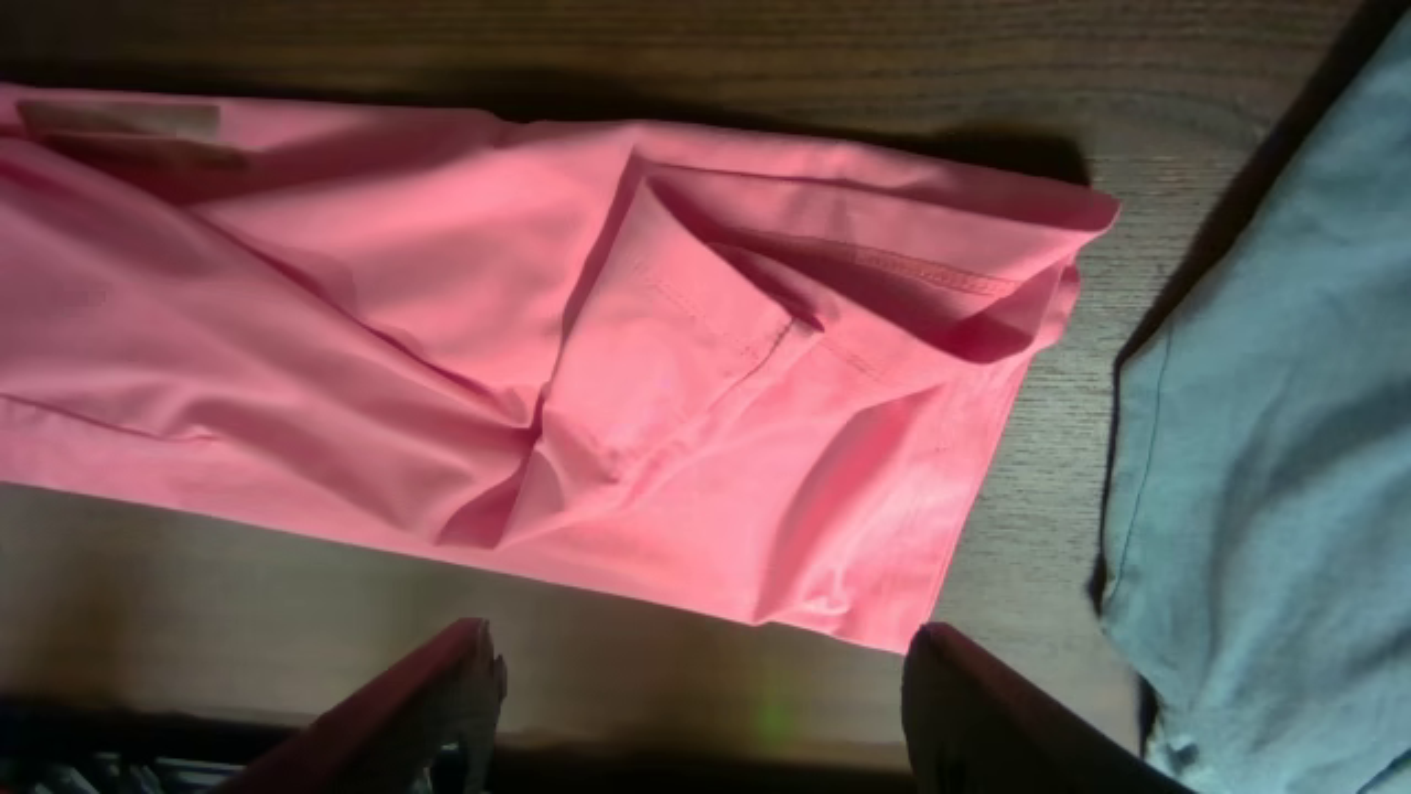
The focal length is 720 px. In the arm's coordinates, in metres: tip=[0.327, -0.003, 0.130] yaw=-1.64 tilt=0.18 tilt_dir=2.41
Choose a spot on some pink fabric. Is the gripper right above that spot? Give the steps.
Pink fabric: pixel (600, 356)
Spot straight below the gripper: (748, 306)
Gap right in the picture: about -0.041 m
Gap up in the picture: about -0.021 m
Picture right, in the arm's axes = (cos(yaw), sin(yaw)) = (cos(-1.64), sin(-1.64)) = (-0.069, -0.998)
Picture up, in the arm's axes = (-sin(yaw), cos(yaw)) = (0.998, -0.069)
Move = gap right * picture right + gap up * picture up = -0.041 * (-0.069, -0.998) + (-0.021) * (0.998, -0.069) = (-0.018, 0.042) m
Goal = tip + move = (0.327, -0.003) + (-0.018, 0.042) = (0.309, 0.039) m
Distance to move = sqrt((-0.018)^2 + 0.042^2) = 0.046 m
Lined up (within 0.02 m)? 0.046 >= 0.02, so no
